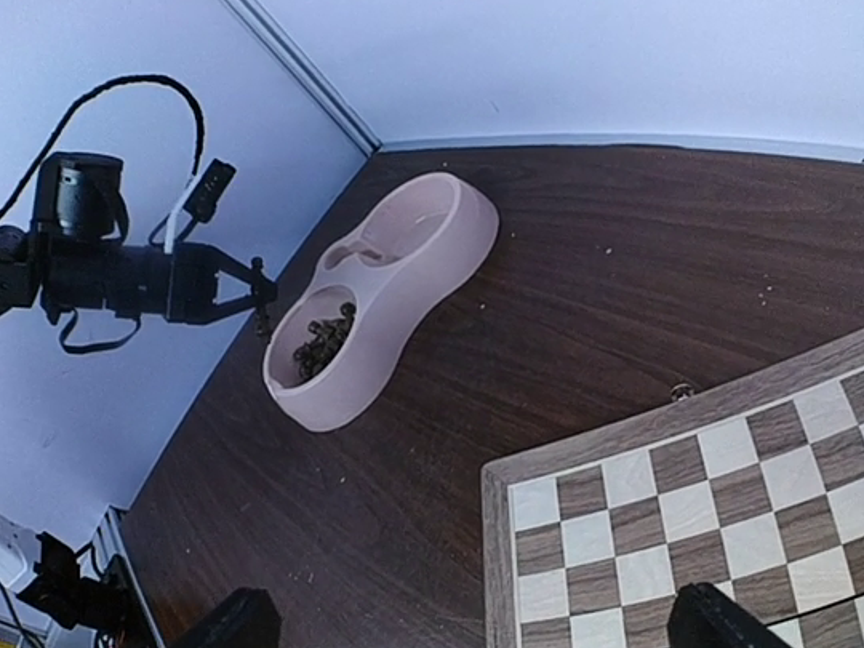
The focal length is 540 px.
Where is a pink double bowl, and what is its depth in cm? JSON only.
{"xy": [359, 274], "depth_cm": 53.4}
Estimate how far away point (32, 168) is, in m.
0.514
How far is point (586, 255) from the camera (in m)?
0.456
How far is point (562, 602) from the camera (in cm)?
28.0
